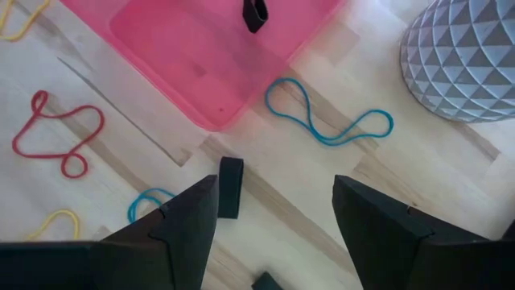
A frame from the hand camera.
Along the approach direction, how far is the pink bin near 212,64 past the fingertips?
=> 18 cm.
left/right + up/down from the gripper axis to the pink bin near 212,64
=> Left by 6 cm, then up by 4 cm.
